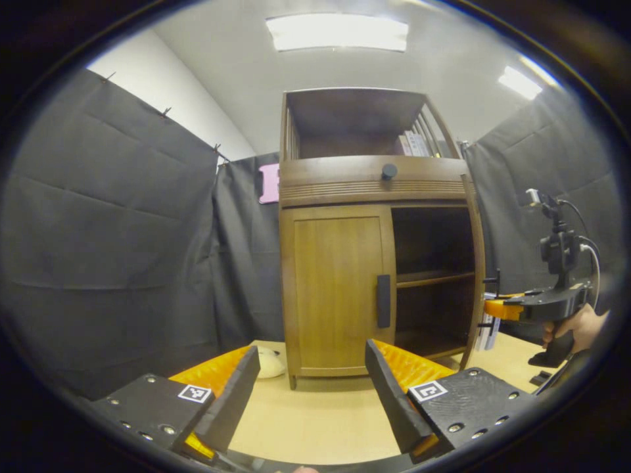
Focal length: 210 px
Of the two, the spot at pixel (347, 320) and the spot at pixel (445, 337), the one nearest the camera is the spot at pixel (347, 320).
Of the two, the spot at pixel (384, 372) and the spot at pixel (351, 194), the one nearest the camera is the spot at pixel (384, 372).
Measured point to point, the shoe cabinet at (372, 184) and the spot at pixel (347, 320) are 41.8 cm apart.
